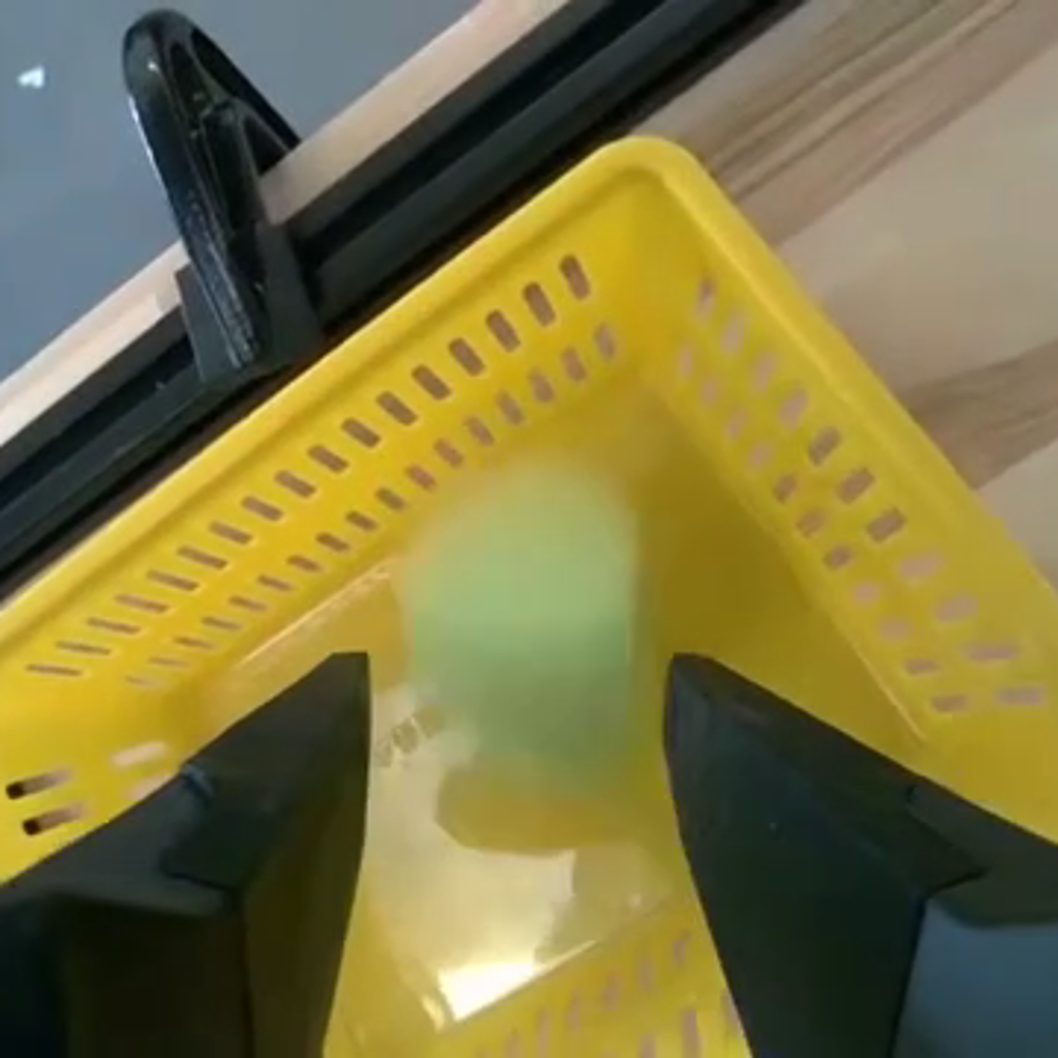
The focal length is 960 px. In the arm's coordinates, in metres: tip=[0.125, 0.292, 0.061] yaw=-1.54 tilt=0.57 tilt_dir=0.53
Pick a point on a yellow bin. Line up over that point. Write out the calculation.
Yellow bin: at (909, 559)
Where the gripper would land: (618, 693)
Error right in the image ≈ 0.047 m
Error up in the image ≈ 0.020 m
Image right, in the arm's axes = (cos(yaw), sin(yaw)) = (cos(-1.54), sin(-1.54)) = (0.031, -1.000)
Image up, in the arm's axes = (-sin(yaw), cos(yaw)) = (1.000, 0.031)
Move = error right × image right + error up × image up = 0.047 × (0.031, -1.000) + 0.020 × (1.000, 0.031) = (0.021, -0.046) m
Goal = tip + move = (0.125, 0.292) + (0.021, -0.046) = (0.146, 0.246) m
Length of the move = √(0.021² + (-0.046)²) = 0.051 m
Lined up to begin with (within 0.02 m)? 0.051 ≥ 0.02, so no
